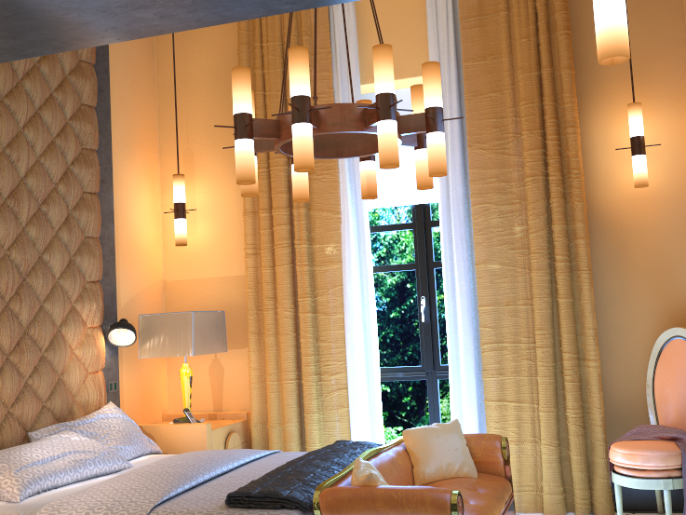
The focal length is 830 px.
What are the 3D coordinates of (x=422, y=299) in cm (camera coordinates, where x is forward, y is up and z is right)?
(596, -30, 57)

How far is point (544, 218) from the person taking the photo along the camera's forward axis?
5.30m

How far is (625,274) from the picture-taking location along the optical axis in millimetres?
5314

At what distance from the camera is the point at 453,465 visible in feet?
14.8

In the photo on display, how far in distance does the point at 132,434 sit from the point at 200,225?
1800 mm

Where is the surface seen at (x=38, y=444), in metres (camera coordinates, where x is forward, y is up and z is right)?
(4.50, -1.00, -1.63)

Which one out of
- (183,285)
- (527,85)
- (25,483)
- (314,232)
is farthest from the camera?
(183,285)

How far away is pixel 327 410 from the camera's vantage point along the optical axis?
227 inches

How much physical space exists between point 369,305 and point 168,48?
262 centimetres

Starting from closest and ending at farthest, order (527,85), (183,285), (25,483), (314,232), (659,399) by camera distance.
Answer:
1. (25,483)
2. (659,399)
3. (527,85)
4. (314,232)
5. (183,285)

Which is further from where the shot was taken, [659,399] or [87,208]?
[87,208]

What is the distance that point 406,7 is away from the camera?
5901mm

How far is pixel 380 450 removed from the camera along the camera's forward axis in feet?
14.2

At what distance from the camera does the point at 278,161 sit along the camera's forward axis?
5912 millimetres

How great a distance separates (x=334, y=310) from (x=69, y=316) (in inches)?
68.7

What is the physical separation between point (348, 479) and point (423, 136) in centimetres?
171

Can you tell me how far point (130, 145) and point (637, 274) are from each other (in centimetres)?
368

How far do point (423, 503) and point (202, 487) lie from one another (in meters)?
1.23

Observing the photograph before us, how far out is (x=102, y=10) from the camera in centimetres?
208

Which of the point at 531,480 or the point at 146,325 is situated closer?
the point at 531,480

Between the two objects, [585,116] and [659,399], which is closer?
[659,399]

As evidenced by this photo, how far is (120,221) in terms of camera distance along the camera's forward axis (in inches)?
233

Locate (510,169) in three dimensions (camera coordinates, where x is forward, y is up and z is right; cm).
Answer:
(545, 59, 111)
